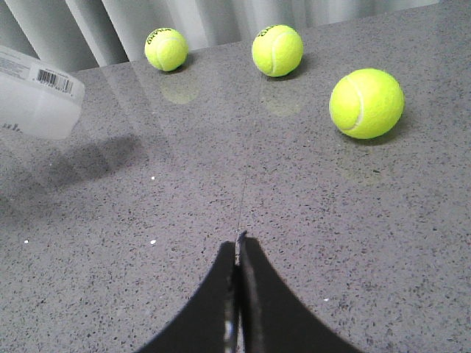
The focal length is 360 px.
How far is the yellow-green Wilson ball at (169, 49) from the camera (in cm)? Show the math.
Actual size ≈ 6.8 cm
Opposite edges: (144, 49), (188, 49)
Size in the image = 188 − 144 = 44 px
Distance from the camera = focal length × actual size / size in the image = 360 × 6.8 / 44 = 55.6 cm
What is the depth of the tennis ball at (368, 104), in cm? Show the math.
Actual size ≈ 6.5 cm
Opposite edges: (342, 78), (391, 128)
Size in the image = √((391 − 342)² + (128 − 78)²) = 70 px
Distance from the camera = focal length × actual size / size in the image = 360 × 6.5 / 70 = 33.4 cm
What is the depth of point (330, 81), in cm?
46.1
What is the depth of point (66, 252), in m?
0.346
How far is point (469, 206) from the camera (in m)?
0.280
